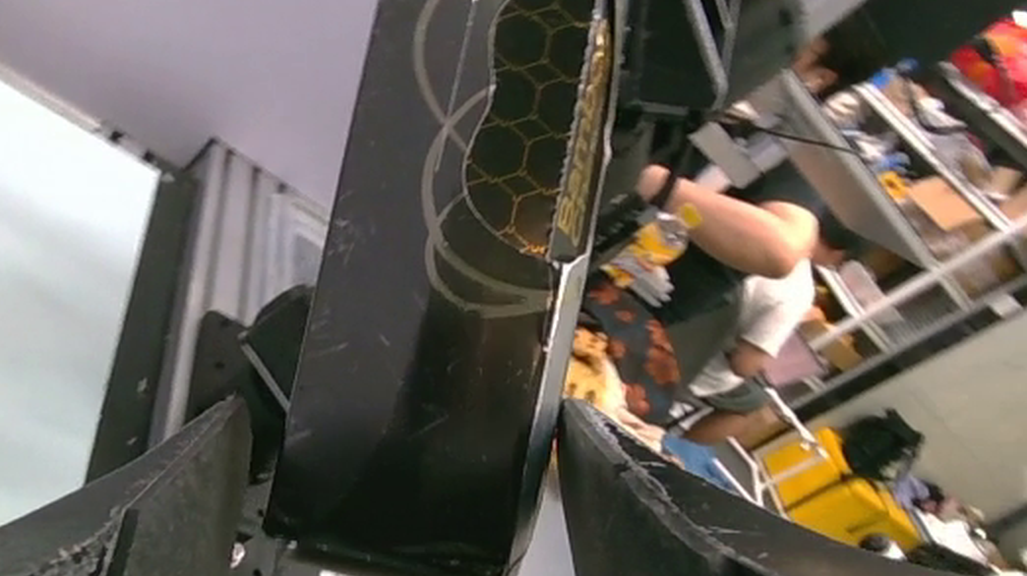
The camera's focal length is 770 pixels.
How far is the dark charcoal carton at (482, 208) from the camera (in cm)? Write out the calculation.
Actual span ~ 3.8 cm
Edge pixels: (341, 180), (590, 230)
Apparent span = sqrt((590 - 341)**2 + (230 - 180)**2) = 254 px
Depth = focal length * actual span / apparent span = 770 * 3.8 / 254 = 11.5 cm
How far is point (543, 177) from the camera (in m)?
0.11
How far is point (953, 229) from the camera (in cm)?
357.2
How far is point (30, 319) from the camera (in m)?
0.45
